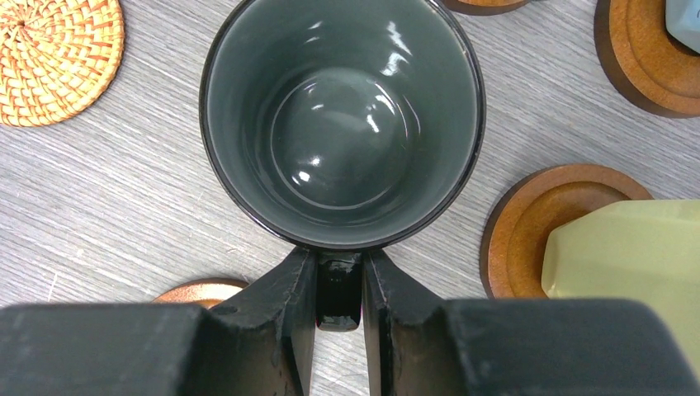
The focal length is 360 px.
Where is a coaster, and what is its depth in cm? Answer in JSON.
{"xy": [567, 190], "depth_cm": 20.4}
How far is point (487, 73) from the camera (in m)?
0.208
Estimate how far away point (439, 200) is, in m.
0.109
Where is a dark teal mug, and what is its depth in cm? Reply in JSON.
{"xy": [343, 102], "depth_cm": 14.1}
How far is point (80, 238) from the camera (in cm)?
20.2
